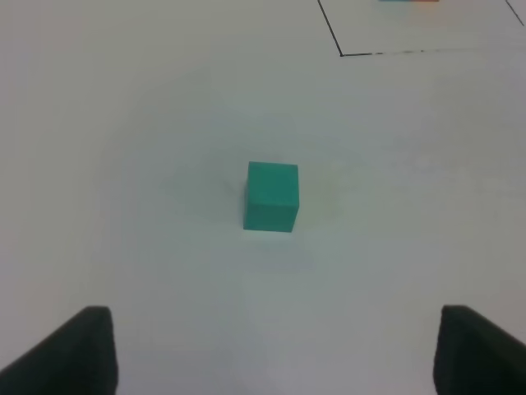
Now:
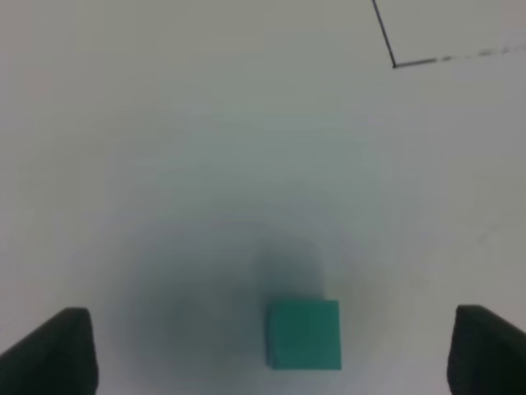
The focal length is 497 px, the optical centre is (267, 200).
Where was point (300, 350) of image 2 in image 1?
[268, 191]
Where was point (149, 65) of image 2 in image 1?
[158, 46]
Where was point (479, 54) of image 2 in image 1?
[403, 52]
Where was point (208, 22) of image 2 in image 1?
[203, 26]
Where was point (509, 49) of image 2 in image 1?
[425, 50]
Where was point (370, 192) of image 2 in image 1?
[324, 126]
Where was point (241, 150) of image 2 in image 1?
[225, 97]
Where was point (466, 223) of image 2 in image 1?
[398, 148]
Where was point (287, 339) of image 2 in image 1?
[258, 184]
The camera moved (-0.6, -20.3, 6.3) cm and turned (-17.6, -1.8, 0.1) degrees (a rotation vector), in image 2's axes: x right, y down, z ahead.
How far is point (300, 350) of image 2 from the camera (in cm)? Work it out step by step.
In image 1: (268, 191)
Lens distortion: small
With the camera's turn undone = (268, 191) rotated by (17.6, 1.8, -0.1) degrees = (284, 32)
Disparity in y = 32 - 350 = -318 px
Pixels from centre = 32 - 200 = -168 px
Depth = (focal length * move down - pixels from centre * move ahead) / disparity = (497 * (-20.3) - (-168) * 6.3) / (-318) = (-10089.1 - (-1058.4)) / (-318) = -9030.7 / (-318) = 28.4 cm
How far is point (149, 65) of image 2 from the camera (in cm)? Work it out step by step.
In image 1: (158, 46)
Lens distortion: small
With the camera's turn undone = (158, 46) rotated by (17.6, 1.8, -0.1) degrees = (158, -143)
Disparity in y = -143 - 65 = -208 px
Pixels from centre = -143 - 200 = -343 px
Depth = (focal length * move down - pixels from centre * move ahead) / disparity = (497 * (-20.3) - (-343) * 6.3) / (-208) = (-10089.1 - (-2160.9)) / (-208) = -7928.2 / (-208) = 38.1 cm
